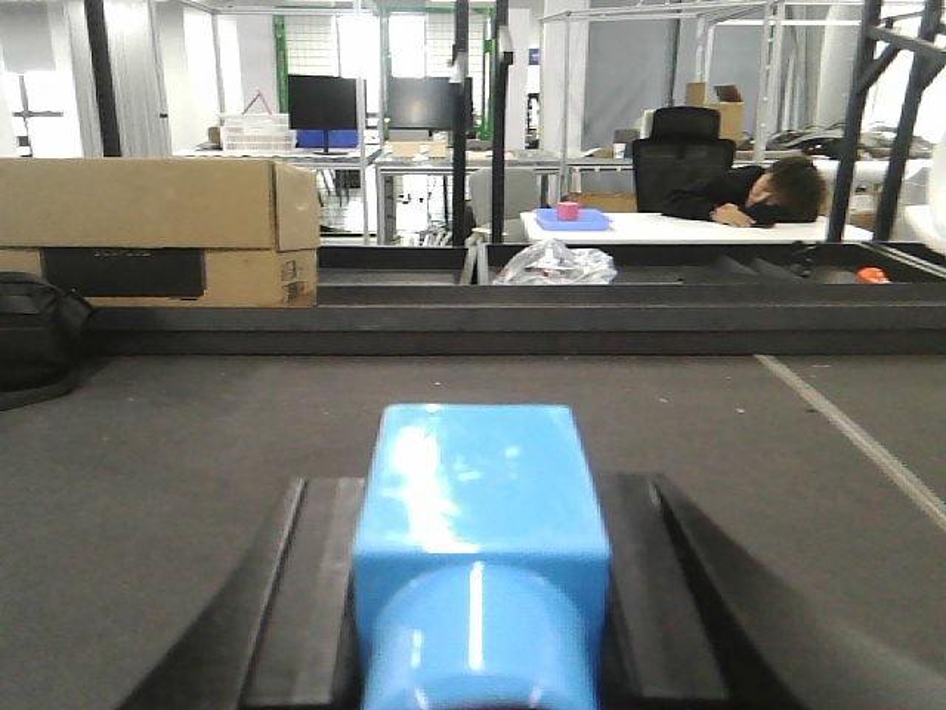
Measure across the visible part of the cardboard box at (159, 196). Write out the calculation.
Physical size: about 12.4 cm
Edges: (159, 159), (159, 246)
Size in pixels = 246 - 159 = 87 px
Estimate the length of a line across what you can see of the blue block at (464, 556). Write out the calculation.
Physical size: about 2.8 cm
Edges: (354, 556), (609, 556)
Size in pixels = 609 - 354 = 255 px
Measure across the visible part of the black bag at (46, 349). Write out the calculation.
Physical size: about 15.7 cm
Edges: (46, 281), (46, 398)
Size in pixels = 398 - 281 = 117 px
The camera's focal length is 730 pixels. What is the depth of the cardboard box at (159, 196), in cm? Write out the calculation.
Depth = focal length * physical size / size in pixels = 730 * 12.4 / 87 = 104.0 cm
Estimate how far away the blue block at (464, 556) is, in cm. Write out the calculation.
Depth = focal length * physical size / size in pixels = 730 * 2.8 / 255 = 8.0 cm
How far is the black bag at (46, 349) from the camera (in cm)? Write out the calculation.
Depth = focal length * physical size / size in pixels = 730 * 15.7 / 117 = 98.0 cm
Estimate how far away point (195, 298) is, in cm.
109.6
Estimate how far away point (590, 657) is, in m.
0.076
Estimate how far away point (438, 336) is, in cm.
108.9
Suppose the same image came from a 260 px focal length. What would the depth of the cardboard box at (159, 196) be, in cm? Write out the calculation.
Depth = focal length * physical size / size in pixels = 260 * 12.4 / 87 = 37.1 cm
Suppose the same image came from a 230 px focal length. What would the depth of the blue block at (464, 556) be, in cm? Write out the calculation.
Depth = focal length * physical size / size in pixels = 230 * 2.8 / 255 = 2.5 cm
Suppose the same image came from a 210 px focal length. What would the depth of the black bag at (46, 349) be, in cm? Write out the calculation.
Depth = focal length * physical size / size in pixels = 210 * 15.7 / 117 = 28.2 cm
